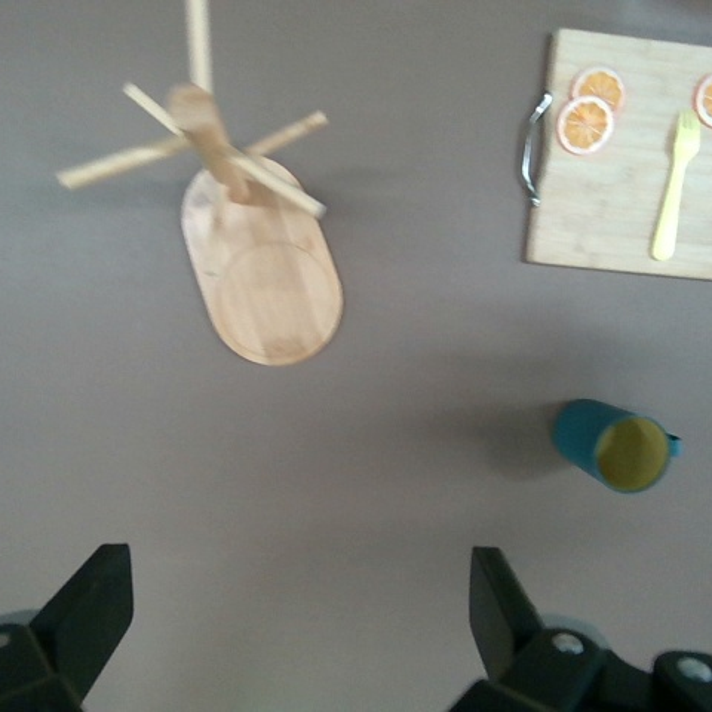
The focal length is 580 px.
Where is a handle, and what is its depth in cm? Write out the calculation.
Pixel: (666, 230)
Opposite edges: (661, 261), (675, 162)
Apparent size = sqrt((675 - 661)^2 + (261 - 162)^2) = 100 px
Actual size: about 10.5 cm
Distance from the camera = focal length * actual size / apparent size = 580 * 10.5 / 100 = 60.9 cm
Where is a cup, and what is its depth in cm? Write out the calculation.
Pixel: (617, 445)
Opposite edges: (563, 407), (662, 476)
Apparent size = sqrt((662 - 563)^2 + (476 - 407)^2) = 121 px
Actual size: about 12.1 cm
Distance from the camera = focal length * actual size / apparent size = 580 * 12.1 / 121 = 58.0 cm
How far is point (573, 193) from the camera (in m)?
0.607
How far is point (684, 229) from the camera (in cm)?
62.5
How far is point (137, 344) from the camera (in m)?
0.603
